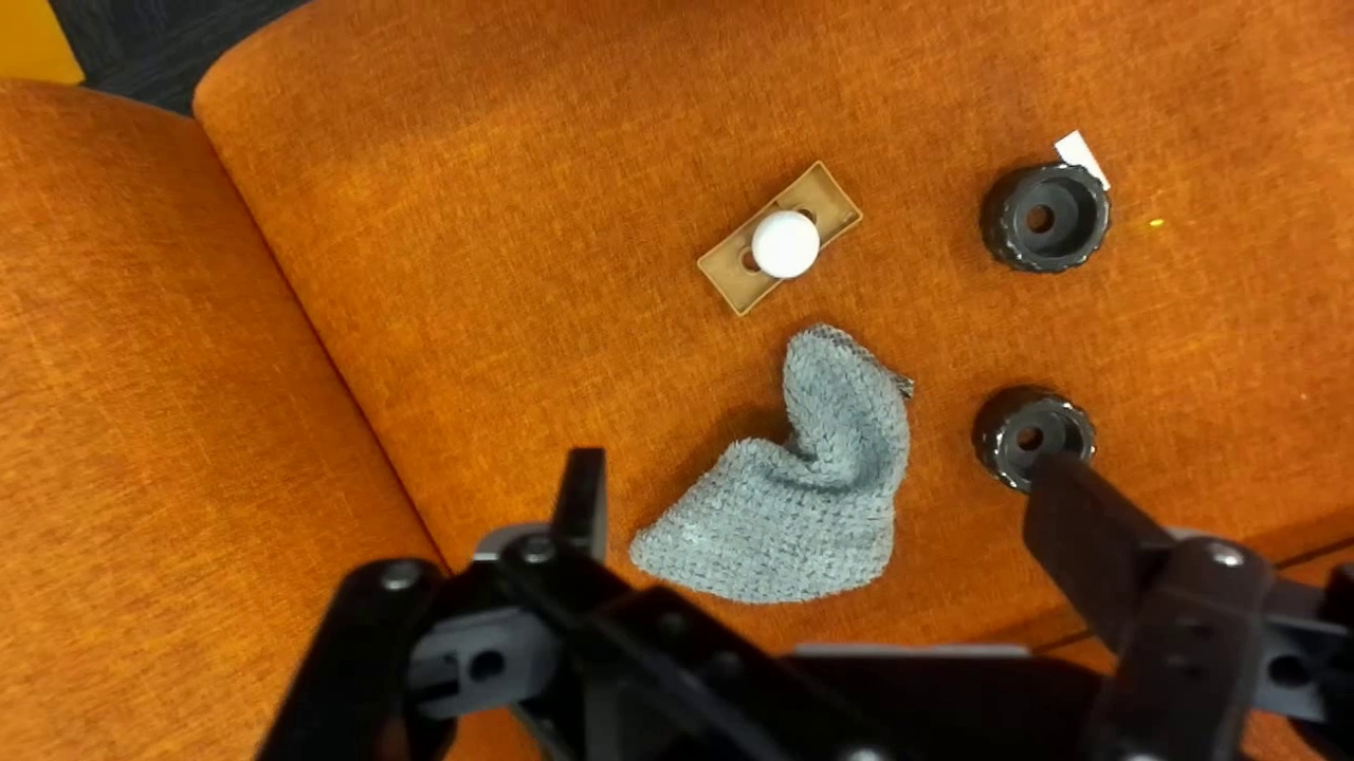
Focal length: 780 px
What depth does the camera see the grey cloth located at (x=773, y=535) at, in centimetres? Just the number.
42.4

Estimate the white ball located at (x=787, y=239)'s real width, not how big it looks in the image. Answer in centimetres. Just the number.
3.7

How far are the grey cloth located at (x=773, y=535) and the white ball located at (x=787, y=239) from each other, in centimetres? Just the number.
16.1

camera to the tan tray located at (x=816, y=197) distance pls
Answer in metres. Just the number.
0.449

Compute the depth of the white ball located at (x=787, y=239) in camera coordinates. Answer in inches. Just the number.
16.5

